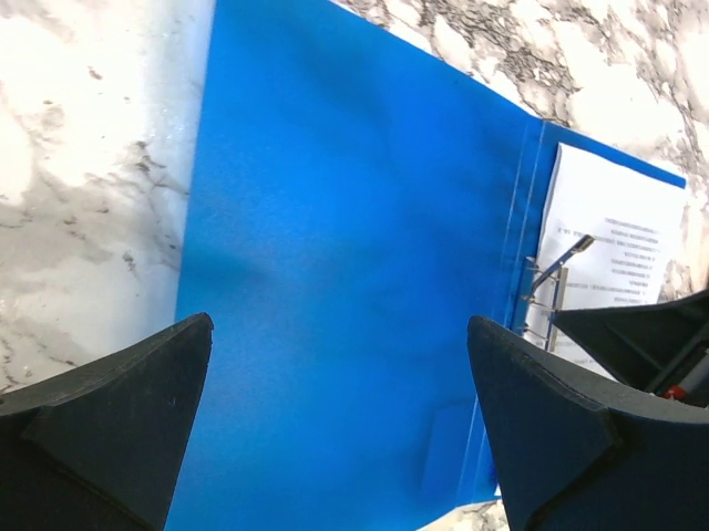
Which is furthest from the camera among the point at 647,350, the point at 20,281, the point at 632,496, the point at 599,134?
the point at 599,134

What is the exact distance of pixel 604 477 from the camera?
0.068 meters

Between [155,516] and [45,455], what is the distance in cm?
4.9

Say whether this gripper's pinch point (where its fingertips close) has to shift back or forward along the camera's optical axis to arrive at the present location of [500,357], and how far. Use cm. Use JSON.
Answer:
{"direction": "back", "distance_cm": 3.3}

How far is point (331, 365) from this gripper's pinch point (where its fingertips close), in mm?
128

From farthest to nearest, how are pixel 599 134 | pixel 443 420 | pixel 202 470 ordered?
1. pixel 599 134
2. pixel 443 420
3. pixel 202 470

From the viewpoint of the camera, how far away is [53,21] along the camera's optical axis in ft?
0.578

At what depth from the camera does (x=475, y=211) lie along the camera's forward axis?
1.017 feet

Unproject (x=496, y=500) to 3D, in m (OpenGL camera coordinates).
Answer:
(0.123, -0.204, -0.381)

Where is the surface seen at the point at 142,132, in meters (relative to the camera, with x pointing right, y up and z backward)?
(-0.099, 0.064, -0.198)

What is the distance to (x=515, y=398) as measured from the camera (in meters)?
0.105

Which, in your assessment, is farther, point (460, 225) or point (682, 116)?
point (682, 116)

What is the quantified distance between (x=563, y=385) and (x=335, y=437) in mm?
220

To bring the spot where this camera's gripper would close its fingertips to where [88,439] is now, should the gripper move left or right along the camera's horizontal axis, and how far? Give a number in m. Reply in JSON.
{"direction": "left", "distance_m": 0.044}

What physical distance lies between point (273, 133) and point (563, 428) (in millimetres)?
198

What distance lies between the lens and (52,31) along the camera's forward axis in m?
0.176

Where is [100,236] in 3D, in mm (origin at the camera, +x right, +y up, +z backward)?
(-118, 16, -196)

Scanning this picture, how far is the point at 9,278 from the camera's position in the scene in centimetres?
18.2

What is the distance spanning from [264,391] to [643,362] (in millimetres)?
244

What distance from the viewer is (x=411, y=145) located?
27.4cm

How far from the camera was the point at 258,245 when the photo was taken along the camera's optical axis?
235 mm

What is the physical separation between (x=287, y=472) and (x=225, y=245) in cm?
14.6

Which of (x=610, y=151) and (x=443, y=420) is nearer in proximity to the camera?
(x=443, y=420)

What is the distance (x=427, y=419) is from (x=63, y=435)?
0.911ft

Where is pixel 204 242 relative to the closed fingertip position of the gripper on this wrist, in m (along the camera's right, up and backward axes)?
(-0.071, 0.033, -0.071)

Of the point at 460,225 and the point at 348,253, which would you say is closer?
the point at 348,253

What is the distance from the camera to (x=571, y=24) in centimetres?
33.1
